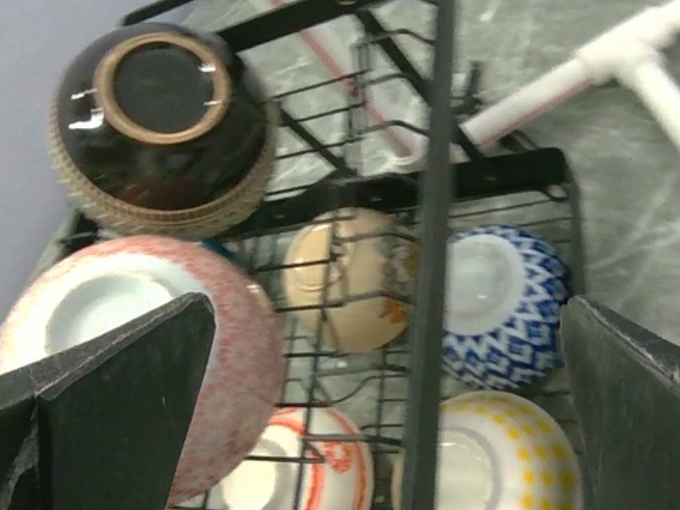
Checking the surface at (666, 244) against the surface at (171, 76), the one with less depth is the surface at (171, 76).
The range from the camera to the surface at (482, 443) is 34.0 centimetres.
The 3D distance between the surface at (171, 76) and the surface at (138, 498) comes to 20.3 centimetres.
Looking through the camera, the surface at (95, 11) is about 83.7 centimetres away.
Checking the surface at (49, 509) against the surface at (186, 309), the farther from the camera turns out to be the surface at (186, 309).
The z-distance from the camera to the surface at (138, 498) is 11.7 centimetres.
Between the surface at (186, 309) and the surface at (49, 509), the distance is 5.5 centimetres.
